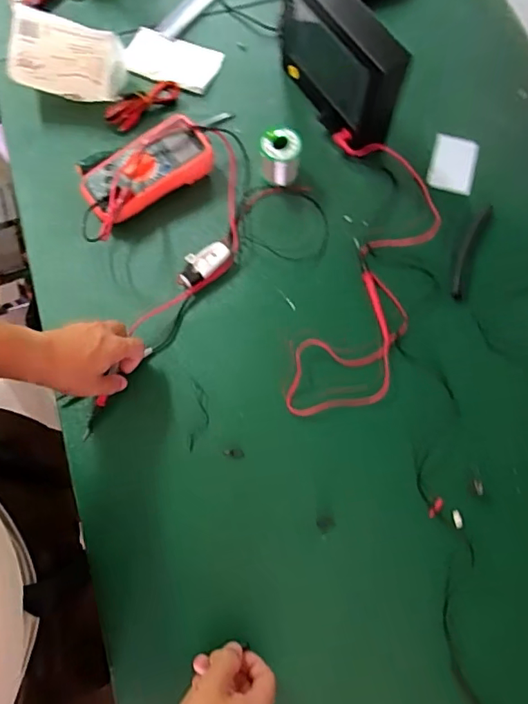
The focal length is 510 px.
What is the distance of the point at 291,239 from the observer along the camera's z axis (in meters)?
0.676

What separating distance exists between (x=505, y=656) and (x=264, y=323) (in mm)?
457

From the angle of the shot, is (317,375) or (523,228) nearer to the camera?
(317,375)

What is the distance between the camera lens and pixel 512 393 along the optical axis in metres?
0.607

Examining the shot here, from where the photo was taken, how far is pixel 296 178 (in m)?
0.714

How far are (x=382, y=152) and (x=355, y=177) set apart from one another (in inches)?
1.86

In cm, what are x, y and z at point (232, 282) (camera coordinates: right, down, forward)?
(-4.1, -9.0, 66.7)

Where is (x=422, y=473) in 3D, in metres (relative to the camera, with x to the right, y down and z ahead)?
(0.182, 0.140, 0.588)

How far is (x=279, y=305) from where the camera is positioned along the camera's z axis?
65.4cm

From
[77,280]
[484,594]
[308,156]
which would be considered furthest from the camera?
[308,156]

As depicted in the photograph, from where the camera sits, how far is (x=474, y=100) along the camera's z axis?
2.473 feet

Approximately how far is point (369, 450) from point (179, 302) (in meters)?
0.297

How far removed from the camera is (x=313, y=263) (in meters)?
0.665

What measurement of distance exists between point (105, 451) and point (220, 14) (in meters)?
0.690

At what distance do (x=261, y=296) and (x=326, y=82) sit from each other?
1.118ft

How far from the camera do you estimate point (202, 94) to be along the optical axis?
2.491 ft

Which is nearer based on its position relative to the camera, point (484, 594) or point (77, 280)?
point (484, 594)

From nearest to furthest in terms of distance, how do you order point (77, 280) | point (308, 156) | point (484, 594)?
point (484, 594) → point (77, 280) → point (308, 156)

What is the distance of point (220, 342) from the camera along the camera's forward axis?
643 mm

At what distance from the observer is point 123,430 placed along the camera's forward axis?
0.603 m

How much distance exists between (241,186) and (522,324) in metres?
0.411

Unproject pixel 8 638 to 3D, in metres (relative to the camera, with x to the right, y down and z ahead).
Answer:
(-0.170, 0.191, 0.340)

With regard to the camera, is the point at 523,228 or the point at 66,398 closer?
the point at 66,398
